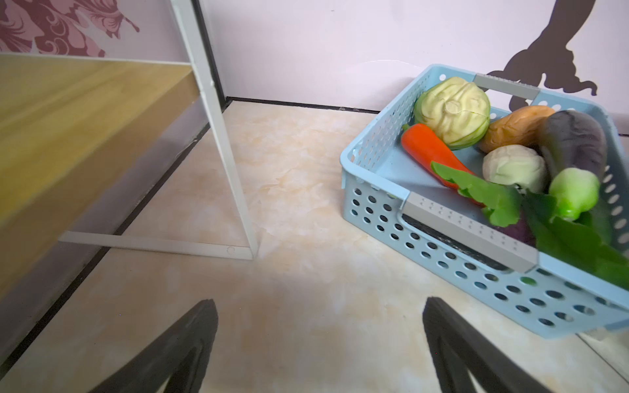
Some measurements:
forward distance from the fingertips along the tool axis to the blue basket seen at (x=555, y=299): 36 mm.
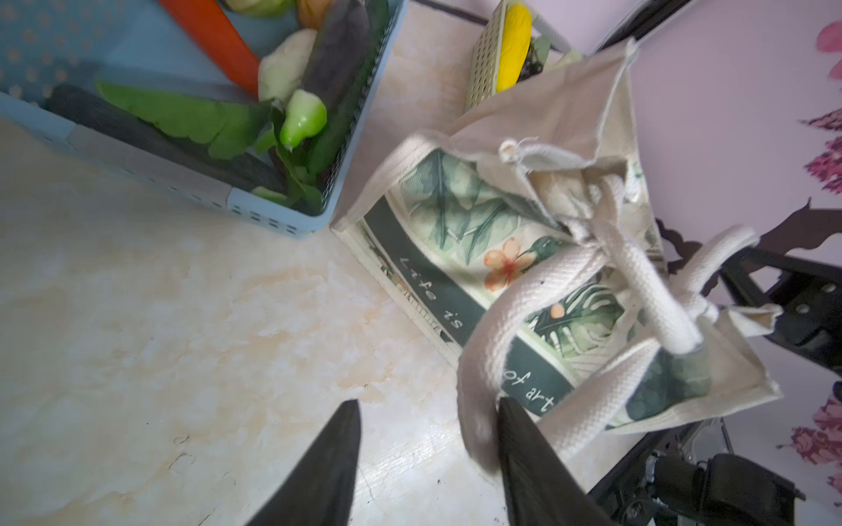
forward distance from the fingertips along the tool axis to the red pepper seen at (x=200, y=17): 241 mm.
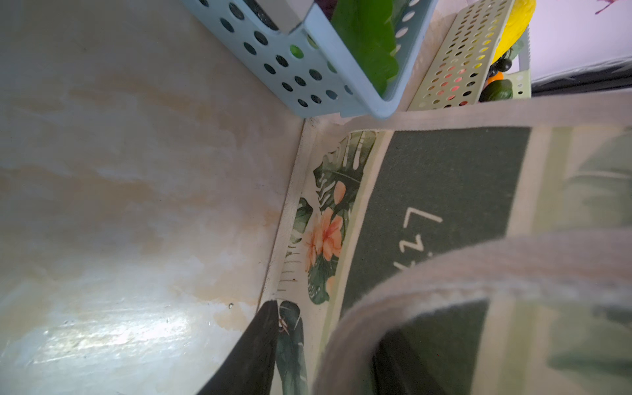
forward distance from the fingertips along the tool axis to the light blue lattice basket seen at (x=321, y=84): 67 mm.
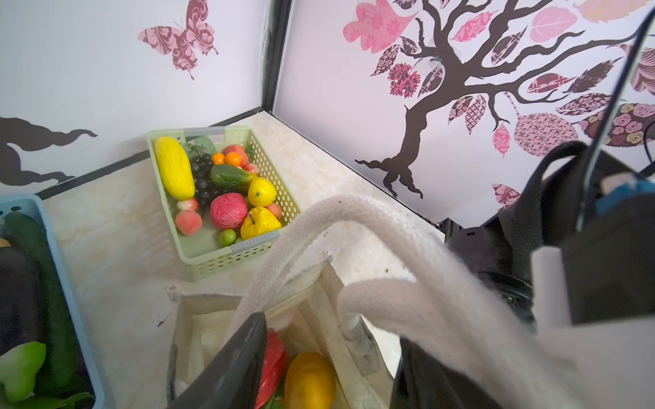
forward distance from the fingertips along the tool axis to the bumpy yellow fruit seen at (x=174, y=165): 330 mm.
